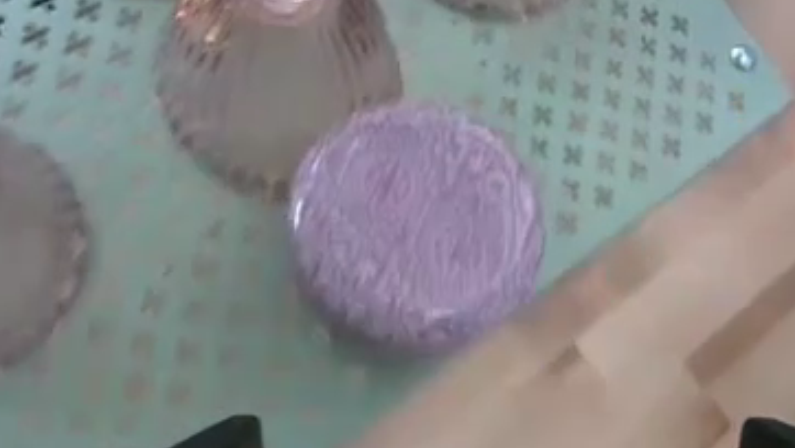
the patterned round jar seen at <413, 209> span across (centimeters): 5.7
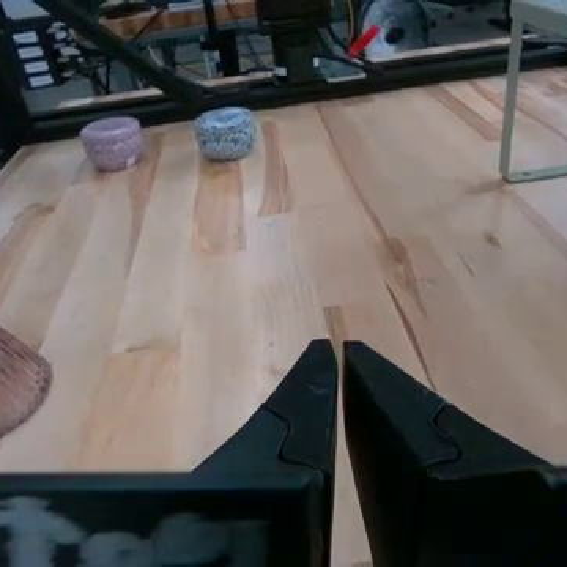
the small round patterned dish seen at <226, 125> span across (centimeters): 5.8
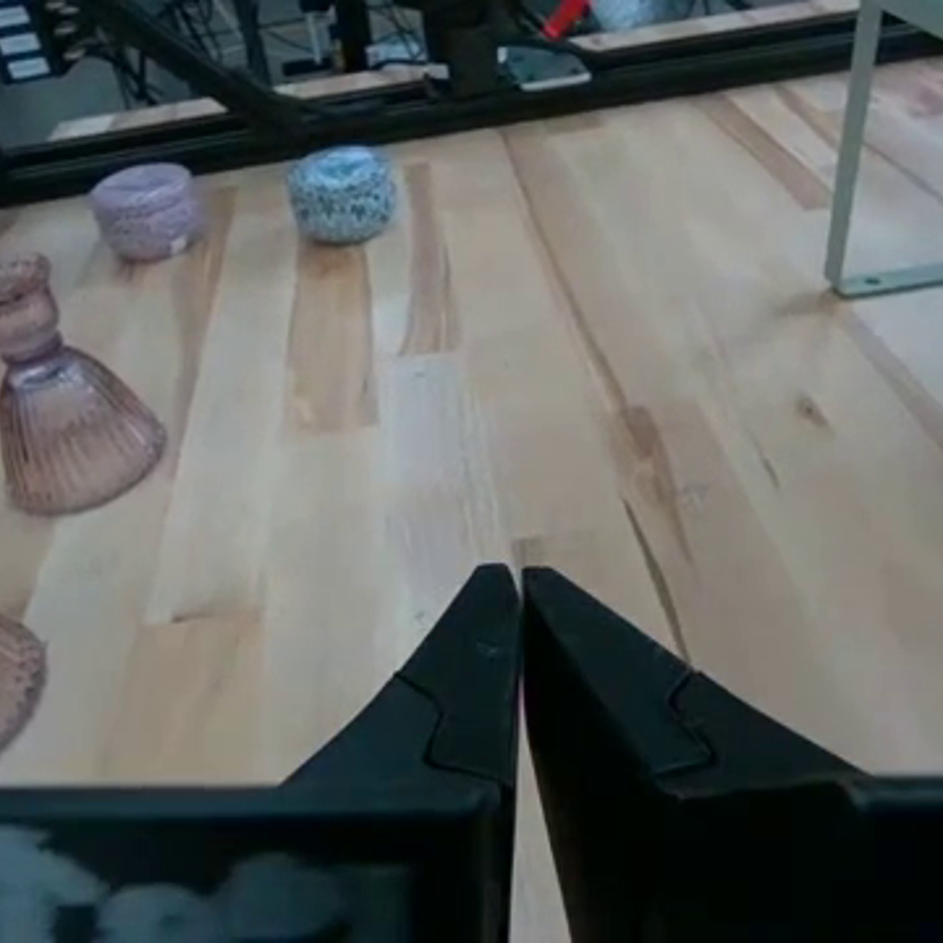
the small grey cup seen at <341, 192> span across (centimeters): 6.1
